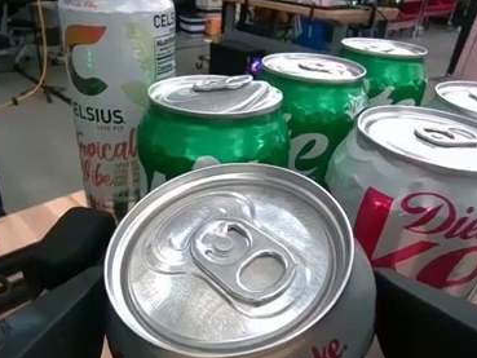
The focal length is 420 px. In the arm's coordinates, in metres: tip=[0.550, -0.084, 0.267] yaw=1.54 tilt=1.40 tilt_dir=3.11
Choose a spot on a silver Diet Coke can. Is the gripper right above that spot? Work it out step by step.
Silver Diet Coke can: pixel (238, 312)
Going straight down, the gripper lands at: (249, 289)
Offset right in the picture ≈ -0.004 m
Offset up in the picture ≈ -0.020 m
Picture right, in the arm's axes = (cos(yaw), sin(yaw)) = (cos(1.54), sin(1.54)) = (0.031, 1.000)
Picture up, in the arm's axes = (-sin(yaw), cos(yaw)) = (-1.000, 0.031)
Move = offset right × picture right + offset up × picture up = -0.004 × (0.031, 1.000) + (-0.020) × (-1.000, 0.031) = (0.020, -0.005) m
New position = tip + move = (0.550, -0.084) + (0.020, -0.005) = (0.570, -0.089) m
Distance to move = √(0.020² + (-0.005)²) = 0.021 m
Lined up (within 0.02 m)? 0.021 ≥ 0.02, so no
